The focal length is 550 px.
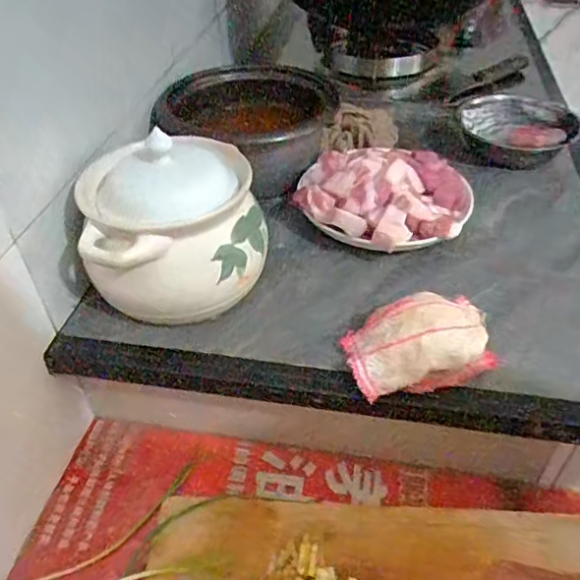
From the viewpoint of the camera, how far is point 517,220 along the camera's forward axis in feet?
2.13

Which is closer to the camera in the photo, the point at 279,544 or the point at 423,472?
the point at 279,544

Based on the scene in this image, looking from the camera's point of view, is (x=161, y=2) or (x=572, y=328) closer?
(x=572, y=328)

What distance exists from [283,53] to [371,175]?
0.57 metres

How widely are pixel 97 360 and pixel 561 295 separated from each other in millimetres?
461

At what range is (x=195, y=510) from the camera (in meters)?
0.51

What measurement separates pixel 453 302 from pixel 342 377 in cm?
11.9

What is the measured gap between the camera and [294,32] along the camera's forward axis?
96.6 centimetres

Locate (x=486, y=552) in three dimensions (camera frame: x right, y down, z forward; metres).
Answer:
(0.172, 0.231, 0.479)

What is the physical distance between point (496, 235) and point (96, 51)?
32.38 inches

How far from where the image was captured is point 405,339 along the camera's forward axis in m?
0.46

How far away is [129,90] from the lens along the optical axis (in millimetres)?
1083

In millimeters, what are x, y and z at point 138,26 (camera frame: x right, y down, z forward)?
(-273, -475, 982)

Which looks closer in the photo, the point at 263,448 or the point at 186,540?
the point at 186,540

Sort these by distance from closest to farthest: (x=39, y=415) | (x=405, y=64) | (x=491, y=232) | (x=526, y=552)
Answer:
1. (x=526, y=552)
2. (x=39, y=415)
3. (x=491, y=232)
4. (x=405, y=64)

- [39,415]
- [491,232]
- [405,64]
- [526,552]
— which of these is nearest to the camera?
[526,552]

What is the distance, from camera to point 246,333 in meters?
0.50

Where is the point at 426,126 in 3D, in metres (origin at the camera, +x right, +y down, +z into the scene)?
(0.201, -0.242, 0.807)

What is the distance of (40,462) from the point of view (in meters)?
0.54

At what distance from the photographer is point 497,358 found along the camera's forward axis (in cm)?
48.1

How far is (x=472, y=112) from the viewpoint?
771mm

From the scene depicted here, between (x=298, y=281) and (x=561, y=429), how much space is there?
274 millimetres

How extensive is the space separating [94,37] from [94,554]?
0.90 meters
